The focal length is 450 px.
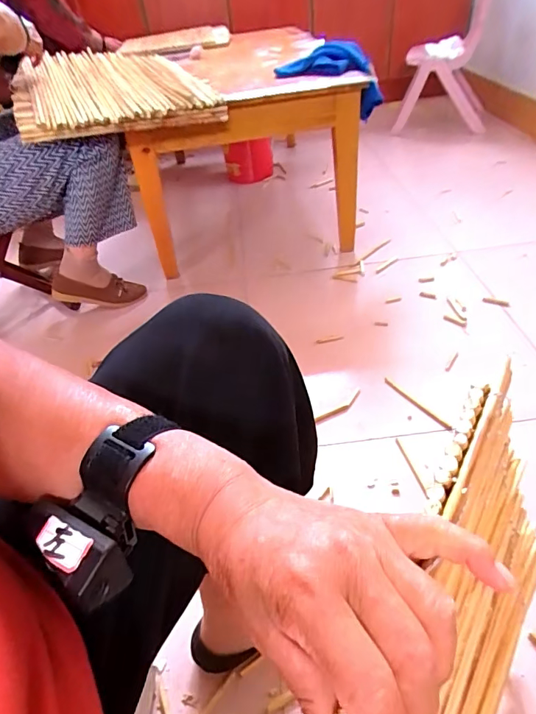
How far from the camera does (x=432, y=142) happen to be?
71.85 inches

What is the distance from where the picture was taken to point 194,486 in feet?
0.79

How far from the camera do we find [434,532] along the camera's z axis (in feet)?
0.69

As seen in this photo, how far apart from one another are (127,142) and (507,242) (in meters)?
1.00

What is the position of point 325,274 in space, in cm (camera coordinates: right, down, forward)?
(15.3, -21.9, 118.5)

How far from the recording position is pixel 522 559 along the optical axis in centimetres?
42.1

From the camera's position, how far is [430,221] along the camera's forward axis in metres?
1.31

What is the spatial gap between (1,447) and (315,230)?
1309mm

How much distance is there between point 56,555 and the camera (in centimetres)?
24.1

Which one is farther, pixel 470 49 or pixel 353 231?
pixel 470 49

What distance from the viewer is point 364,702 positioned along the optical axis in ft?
0.53

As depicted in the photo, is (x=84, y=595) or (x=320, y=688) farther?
(x=84, y=595)

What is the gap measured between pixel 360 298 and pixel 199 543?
3.072ft

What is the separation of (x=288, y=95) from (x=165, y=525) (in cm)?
99.1

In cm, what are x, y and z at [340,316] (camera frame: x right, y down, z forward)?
(17.0, -9.6, 104.8)

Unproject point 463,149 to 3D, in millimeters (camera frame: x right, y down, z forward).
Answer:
(748, -796, 1715)

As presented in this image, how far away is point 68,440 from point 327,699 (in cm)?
19.1

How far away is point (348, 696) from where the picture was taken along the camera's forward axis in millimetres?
162

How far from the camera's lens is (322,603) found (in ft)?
0.58

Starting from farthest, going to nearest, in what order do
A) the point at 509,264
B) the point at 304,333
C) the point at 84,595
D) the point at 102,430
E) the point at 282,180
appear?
the point at 282,180 > the point at 509,264 > the point at 304,333 > the point at 102,430 > the point at 84,595

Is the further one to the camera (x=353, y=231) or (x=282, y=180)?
(x=282, y=180)

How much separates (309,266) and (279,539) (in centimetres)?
107.3

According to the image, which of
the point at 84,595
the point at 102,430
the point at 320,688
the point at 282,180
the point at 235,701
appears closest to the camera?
the point at 320,688
